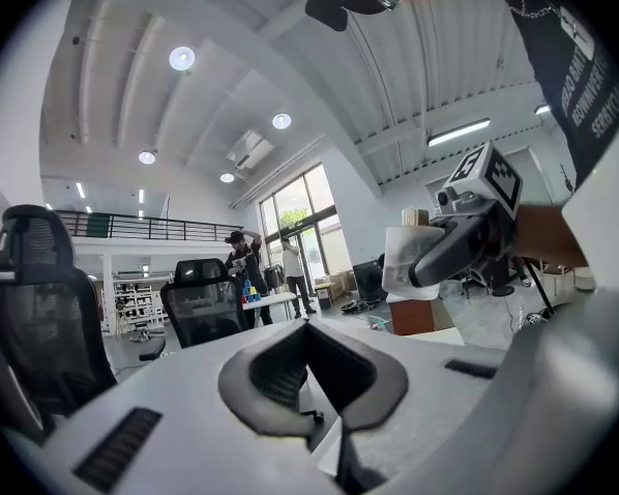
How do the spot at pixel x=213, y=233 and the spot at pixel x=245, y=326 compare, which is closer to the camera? Going with the spot at pixel x=245, y=326.
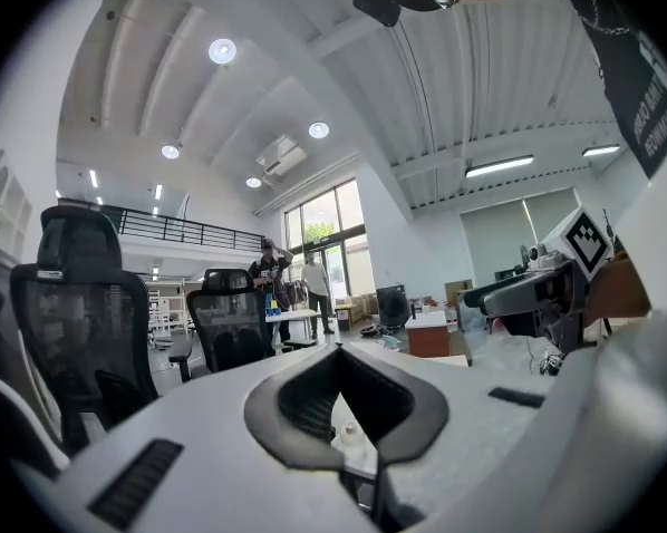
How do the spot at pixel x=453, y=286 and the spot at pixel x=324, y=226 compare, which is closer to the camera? Going with the spot at pixel x=453, y=286.
